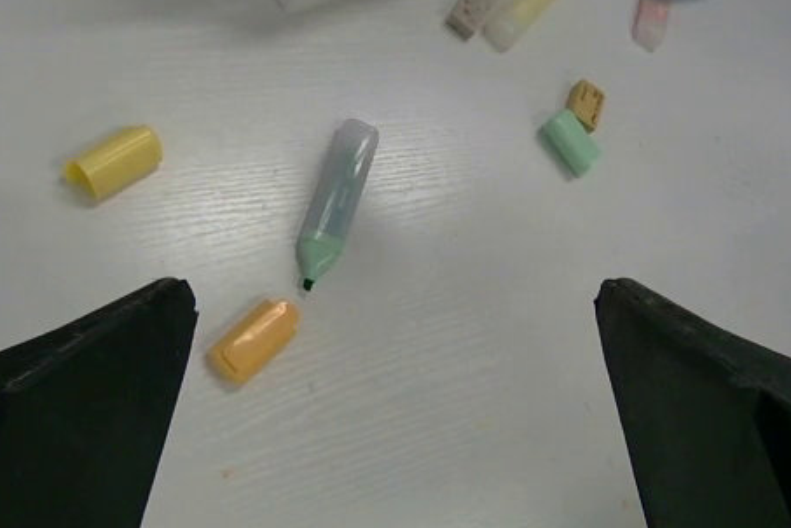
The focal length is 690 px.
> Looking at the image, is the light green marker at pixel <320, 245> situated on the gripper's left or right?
left
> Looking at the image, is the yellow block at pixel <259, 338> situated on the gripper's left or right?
left
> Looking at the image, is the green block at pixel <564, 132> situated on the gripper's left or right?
right
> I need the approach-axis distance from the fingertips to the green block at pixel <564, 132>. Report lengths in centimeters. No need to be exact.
25
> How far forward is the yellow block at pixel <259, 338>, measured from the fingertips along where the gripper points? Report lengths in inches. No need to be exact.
3
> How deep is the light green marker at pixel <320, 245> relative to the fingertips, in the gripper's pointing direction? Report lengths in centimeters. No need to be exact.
14
